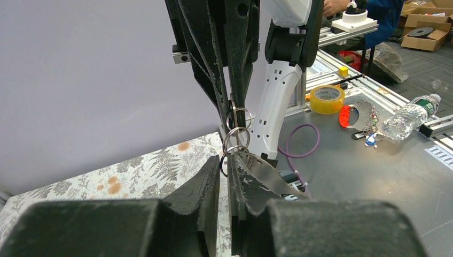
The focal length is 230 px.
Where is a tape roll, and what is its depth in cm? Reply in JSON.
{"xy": [326, 95], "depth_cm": 78.3}
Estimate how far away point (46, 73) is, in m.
0.56
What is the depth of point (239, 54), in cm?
15.3
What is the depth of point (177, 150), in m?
0.75
